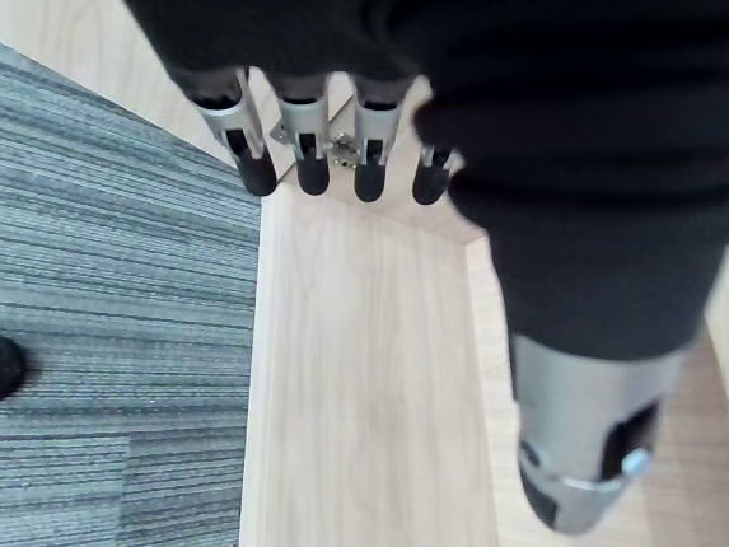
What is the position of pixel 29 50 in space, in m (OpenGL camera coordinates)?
(-0.321, 0.214, -0.369)

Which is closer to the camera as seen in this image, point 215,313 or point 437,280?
point 215,313

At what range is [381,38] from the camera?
0.160 feet

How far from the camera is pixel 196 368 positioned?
44.1 centimetres

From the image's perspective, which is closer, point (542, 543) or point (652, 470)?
point (652, 470)

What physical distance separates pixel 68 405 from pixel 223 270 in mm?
208

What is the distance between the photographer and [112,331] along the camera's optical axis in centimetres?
40.6

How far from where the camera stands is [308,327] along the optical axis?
45.5 centimetres

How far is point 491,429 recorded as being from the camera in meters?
0.561

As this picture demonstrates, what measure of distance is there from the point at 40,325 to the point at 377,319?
0.358 metres

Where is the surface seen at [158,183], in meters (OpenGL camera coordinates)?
(-0.255, 0.111, -0.479)

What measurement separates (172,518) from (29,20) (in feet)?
1.579

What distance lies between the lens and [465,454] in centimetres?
53.1

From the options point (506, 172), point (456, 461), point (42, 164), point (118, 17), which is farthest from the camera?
point (456, 461)

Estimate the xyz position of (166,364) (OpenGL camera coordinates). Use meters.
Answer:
(-0.219, -0.100, -0.425)

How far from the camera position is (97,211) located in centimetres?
43.2

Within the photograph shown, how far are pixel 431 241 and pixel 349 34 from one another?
57.4 cm

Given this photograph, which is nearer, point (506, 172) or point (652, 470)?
point (506, 172)

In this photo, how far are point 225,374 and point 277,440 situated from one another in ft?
0.360

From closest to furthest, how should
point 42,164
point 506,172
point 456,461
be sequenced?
point 506,172 → point 42,164 → point 456,461

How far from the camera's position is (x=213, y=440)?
0.429 m

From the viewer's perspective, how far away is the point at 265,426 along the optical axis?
1.326ft

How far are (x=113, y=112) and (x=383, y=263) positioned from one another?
38.3 centimetres
